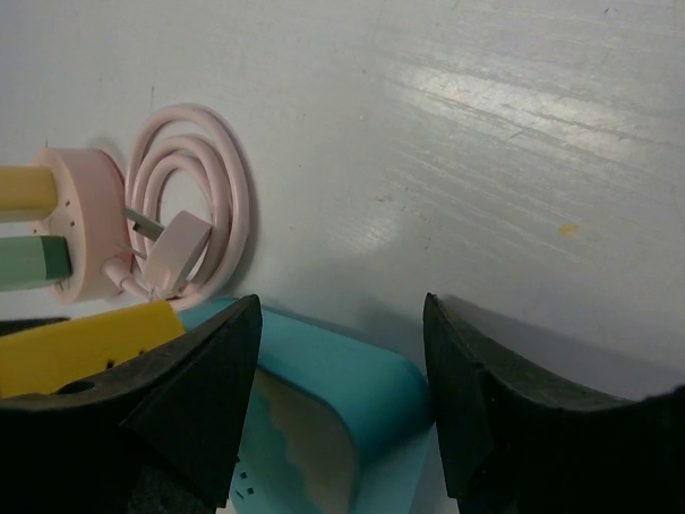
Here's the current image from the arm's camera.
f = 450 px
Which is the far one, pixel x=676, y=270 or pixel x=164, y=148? It would be pixel x=164, y=148.
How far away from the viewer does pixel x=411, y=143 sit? Approximately 14.5 cm.
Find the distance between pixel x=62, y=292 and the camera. I'd say 28.6 cm.
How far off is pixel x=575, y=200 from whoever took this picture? That's 11.6 cm.
